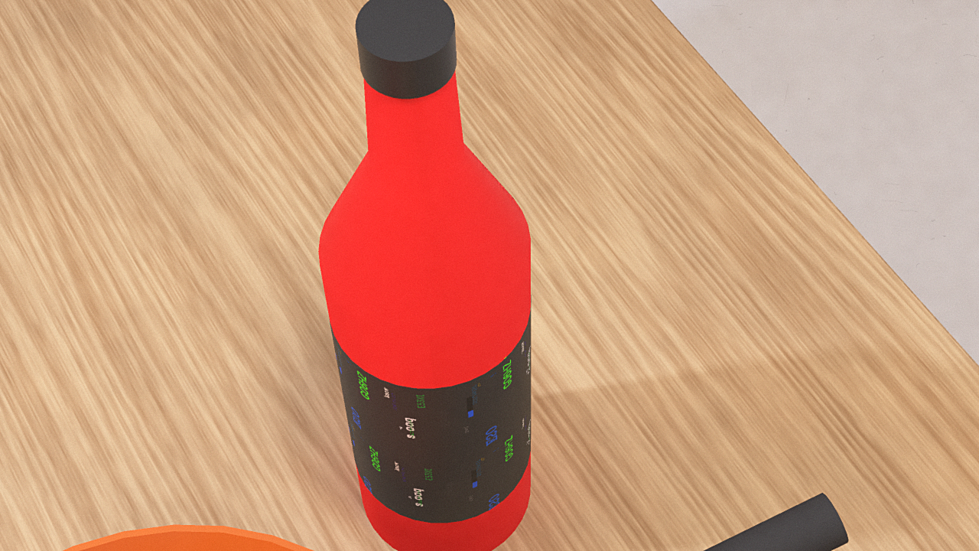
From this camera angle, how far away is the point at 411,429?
2.088 feet

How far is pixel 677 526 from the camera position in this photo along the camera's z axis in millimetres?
742

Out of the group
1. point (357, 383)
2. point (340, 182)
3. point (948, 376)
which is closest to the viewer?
point (357, 383)

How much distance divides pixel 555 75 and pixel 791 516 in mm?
314

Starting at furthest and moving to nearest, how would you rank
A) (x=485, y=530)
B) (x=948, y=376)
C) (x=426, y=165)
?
(x=948, y=376), (x=485, y=530), (x=426, y=165)

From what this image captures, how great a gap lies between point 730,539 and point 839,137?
1184 mm

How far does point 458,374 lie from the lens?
605mm

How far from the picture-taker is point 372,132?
1.759 feet

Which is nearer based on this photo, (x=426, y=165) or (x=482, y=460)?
(x=426, y=165)

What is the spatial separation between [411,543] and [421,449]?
0.089 meters

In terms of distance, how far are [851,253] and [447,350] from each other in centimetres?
30.3

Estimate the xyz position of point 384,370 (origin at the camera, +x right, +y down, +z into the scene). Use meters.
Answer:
(-0.038, 0.034, 0.606)

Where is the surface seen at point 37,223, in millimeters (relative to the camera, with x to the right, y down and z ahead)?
(-226, -26, 842)

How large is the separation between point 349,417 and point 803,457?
217mm

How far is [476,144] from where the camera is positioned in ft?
2.838

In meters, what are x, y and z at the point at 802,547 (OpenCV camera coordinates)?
(0.123, 0.106, 0.660)

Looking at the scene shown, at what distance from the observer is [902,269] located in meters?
1.694

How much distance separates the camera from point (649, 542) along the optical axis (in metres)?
0.738

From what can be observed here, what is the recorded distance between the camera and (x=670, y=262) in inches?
32.32

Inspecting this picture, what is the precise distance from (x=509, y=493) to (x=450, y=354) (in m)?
0.133

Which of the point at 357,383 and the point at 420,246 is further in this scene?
the point at 357,383

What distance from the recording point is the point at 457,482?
67.2 centimetres
